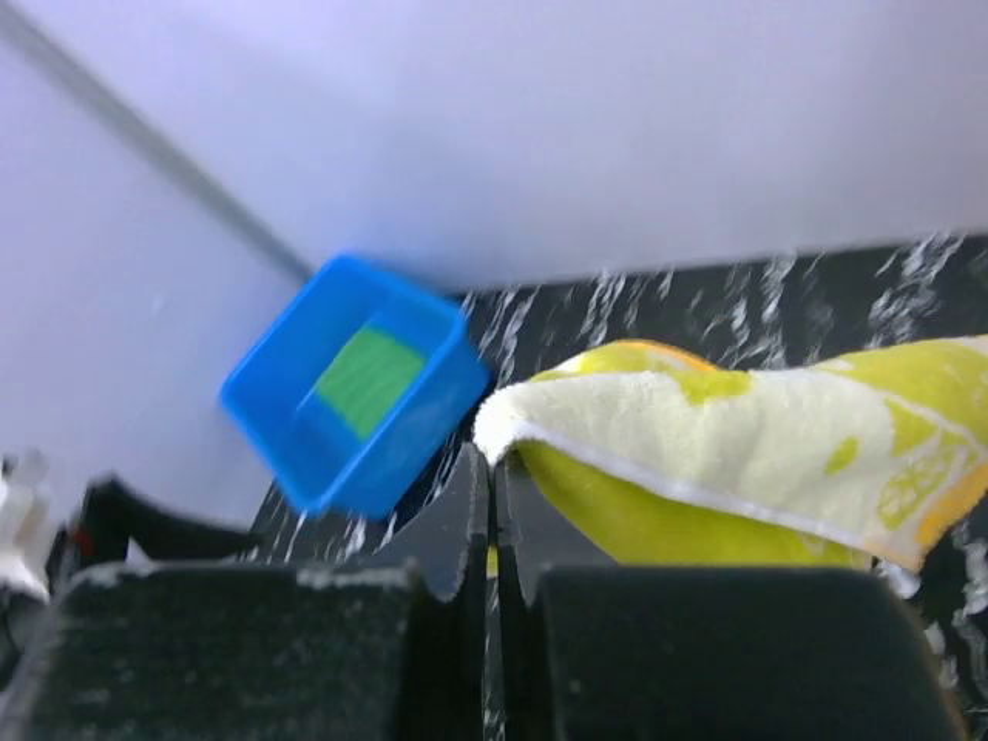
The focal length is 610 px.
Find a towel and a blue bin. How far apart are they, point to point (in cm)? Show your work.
Towel: pixel (845, 459), depth ≈ 16.5 cm
Blue bin: pixel (348, 433), depth ≈ 92.3 cm
Gap across the image ≈ 33.3 cm
Depth gap = 92.3 - 16.5 = 75.8 cm
Straight-line distance = sqrt(gap across the image^2 + depth gap^2) = sqrt(33.3^2 + 75.8^2) = 82.8 cm
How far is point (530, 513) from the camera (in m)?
0.098
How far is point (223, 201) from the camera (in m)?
0.931
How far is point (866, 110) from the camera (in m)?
0.518
